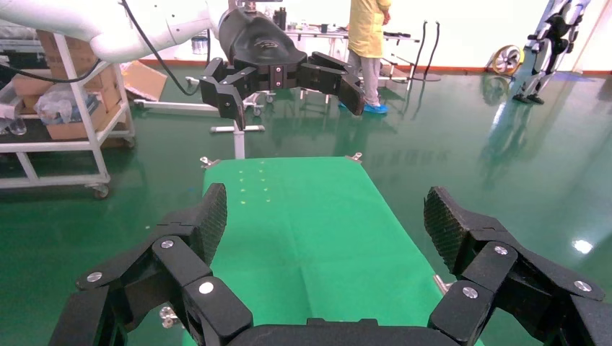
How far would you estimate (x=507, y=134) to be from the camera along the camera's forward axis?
3047 millimetres

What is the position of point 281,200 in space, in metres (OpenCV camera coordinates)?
(-0.083, 0.072, 0.967)

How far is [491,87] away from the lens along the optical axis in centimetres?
420.1

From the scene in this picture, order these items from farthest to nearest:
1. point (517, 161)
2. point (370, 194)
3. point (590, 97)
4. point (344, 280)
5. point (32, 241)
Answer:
point (590, 97) → point (517, 161) → point (32, 241) → point (370, 194) → point (344, 280)

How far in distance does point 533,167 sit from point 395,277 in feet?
8.098

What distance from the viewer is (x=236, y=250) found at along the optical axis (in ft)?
2.605

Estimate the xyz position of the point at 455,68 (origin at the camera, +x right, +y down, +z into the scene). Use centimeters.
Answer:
(220.7, -163.0, 469.9)

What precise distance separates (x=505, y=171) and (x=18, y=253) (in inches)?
123.36

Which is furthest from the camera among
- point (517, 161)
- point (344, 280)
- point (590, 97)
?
point (590, 97)

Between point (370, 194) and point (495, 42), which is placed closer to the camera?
point (370, 194)

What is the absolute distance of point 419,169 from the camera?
2.476 meters

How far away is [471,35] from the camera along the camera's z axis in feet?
14.654

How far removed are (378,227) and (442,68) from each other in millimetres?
4537

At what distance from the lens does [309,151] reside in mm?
2665

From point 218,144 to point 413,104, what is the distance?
7.576ft

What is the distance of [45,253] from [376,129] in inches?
102.63

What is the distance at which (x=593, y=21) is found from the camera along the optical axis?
178.94 inches

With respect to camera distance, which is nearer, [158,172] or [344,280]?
[344,280]

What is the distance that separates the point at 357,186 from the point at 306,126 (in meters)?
2.104

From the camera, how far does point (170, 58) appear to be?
390.4 cm

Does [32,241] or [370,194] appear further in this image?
[32,241]

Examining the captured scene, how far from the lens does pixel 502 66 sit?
4.738 meters

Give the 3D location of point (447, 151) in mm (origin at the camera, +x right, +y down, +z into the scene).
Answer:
(1206, -215, 2723)
